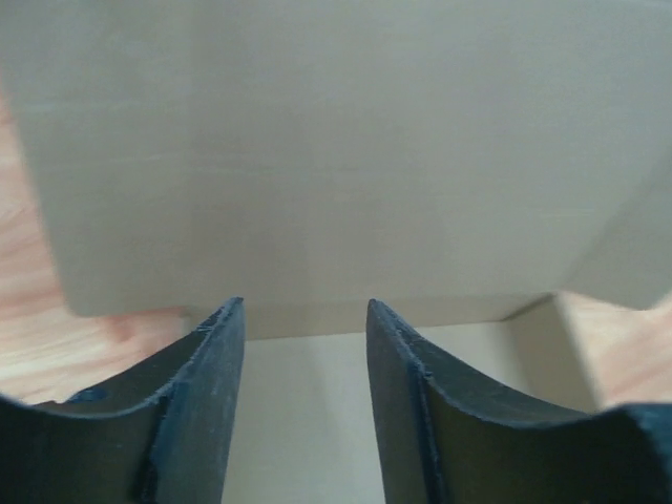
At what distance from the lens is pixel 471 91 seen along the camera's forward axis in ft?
0.595

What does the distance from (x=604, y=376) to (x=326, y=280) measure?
284mm

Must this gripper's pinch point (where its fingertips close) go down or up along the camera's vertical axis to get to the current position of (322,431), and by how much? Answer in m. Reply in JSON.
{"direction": "down", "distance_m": 0.100}

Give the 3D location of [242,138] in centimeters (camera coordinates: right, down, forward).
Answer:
(-3.6, -4.3, 17.1)

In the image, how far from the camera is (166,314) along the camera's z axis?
298 mm

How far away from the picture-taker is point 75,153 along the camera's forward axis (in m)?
0.155

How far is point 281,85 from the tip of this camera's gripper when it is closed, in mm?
78

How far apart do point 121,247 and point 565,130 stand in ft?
0.683

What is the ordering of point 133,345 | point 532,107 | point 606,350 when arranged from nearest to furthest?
point 532,107
point 133,345
point 606,350

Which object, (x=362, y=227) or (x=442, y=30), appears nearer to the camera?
(x=442, y=30)

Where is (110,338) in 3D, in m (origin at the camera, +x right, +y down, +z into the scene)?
(-0.144, 0.055, 0.280)

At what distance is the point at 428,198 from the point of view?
22.5 centimetres

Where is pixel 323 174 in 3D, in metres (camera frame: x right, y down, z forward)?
(-0.006, -0.033, 0.197)

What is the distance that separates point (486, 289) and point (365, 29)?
0.685ft

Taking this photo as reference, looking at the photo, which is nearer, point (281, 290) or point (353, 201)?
point (353, 201)

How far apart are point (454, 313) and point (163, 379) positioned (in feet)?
0.958

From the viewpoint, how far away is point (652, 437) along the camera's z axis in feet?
0.109

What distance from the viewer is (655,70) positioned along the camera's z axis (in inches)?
7.63

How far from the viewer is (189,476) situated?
0.259 feet

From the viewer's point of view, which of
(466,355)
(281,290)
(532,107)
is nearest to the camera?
(532,107)

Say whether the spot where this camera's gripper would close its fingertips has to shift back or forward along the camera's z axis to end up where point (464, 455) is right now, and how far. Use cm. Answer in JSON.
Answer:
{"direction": "back", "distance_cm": 9.0}

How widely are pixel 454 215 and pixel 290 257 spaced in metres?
0.088

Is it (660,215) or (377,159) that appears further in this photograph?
(660,215)

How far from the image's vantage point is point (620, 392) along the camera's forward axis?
1.292 feet

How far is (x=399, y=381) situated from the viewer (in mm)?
97

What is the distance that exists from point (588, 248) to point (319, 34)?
231mm

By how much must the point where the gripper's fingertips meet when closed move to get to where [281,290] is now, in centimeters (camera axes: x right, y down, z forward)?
(-2.1, 0.3, 11.0)
